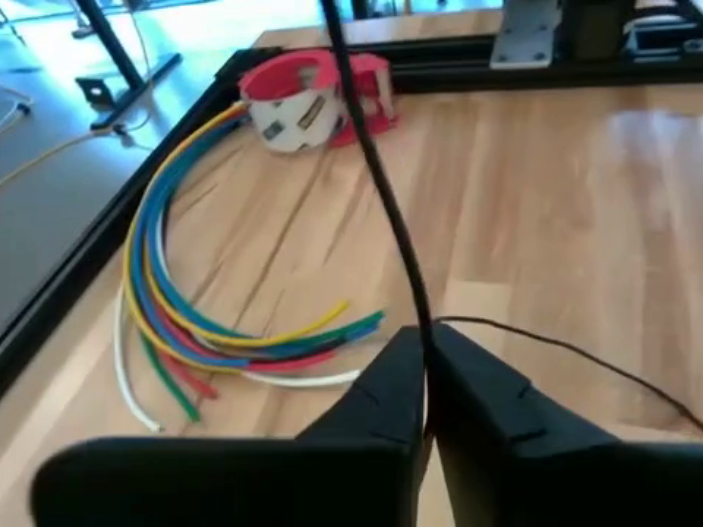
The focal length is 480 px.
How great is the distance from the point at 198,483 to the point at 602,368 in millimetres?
248

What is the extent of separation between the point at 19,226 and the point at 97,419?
221.0 centimetres

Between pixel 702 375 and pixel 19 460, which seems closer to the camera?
pixel 702 375

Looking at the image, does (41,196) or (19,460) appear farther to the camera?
(41,196)

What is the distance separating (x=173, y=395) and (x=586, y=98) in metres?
0.39

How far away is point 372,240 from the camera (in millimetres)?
335

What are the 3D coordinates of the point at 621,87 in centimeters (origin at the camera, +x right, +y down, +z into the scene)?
(22.7, -14.8, 38.8)

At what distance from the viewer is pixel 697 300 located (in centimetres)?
24.8

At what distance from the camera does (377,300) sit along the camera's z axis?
298 millimetres

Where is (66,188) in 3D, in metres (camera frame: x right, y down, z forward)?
(-1.302, -0.345, 2.205)

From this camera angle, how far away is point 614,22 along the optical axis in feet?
1.20

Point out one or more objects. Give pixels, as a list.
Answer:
- dark cord (385, 192)
- red tape roll (299, 95)

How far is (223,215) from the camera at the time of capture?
39.2 cm

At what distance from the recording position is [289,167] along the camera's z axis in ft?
1.37

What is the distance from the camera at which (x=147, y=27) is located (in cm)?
339.0

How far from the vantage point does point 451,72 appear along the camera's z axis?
16.90 inches

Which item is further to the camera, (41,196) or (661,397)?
(41,196)

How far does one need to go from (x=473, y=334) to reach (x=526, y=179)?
0.14m
